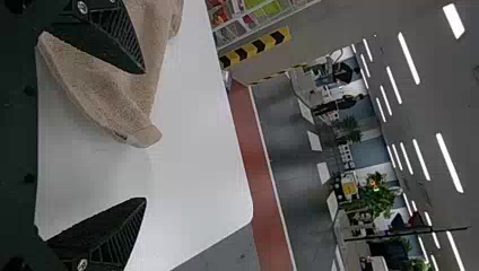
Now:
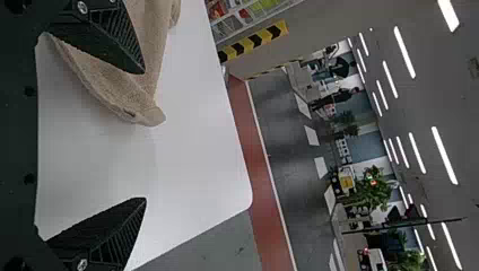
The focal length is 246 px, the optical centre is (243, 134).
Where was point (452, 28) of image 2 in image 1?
[457, 35]
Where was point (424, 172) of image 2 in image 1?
[428, 179]
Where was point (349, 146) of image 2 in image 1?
[352, 151]
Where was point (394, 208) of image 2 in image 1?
[398, 215]
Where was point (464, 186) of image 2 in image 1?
[469, 194]
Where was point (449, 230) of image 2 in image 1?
[454, 239]
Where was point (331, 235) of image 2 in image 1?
[333, 242]
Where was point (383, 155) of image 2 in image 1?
[387, 161]
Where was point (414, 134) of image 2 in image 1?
[418, 141]
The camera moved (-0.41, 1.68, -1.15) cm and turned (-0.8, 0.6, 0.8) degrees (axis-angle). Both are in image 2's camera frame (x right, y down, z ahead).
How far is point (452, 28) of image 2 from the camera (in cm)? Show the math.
In image 1: (457, 35)
Lens distortion: small
Corrected for the turn = (457, 35) rotated by (0.8, -0.6, -0.8) degrees = (452, 29)
Shift in y = 29 − 28 = 1 px, too small to triangulate
Depth by eye ≈ 329.1 cm
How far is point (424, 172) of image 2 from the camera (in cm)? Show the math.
In image 1: (428, 179)
Lens distortion: small
Corrected for the turn = (428, 179) rotated by (0.8, -0.6, -0.8) degrees = (424, 173)
Shift in y = 173 − 172 = 1 px, too small to triangulate
Depth by eye ≈ 712.8 cm
